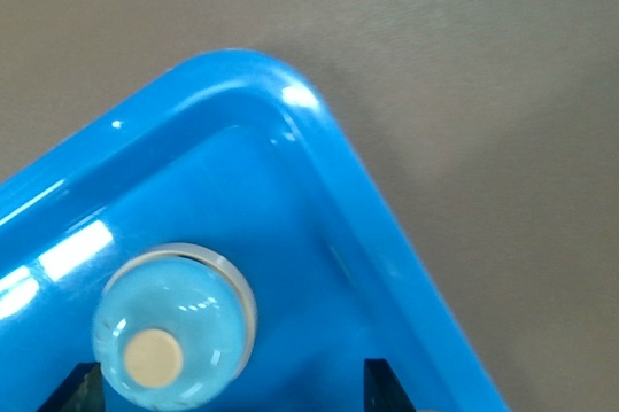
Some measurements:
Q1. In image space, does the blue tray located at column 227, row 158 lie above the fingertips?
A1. yes

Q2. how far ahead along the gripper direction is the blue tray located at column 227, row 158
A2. ~0.028 m

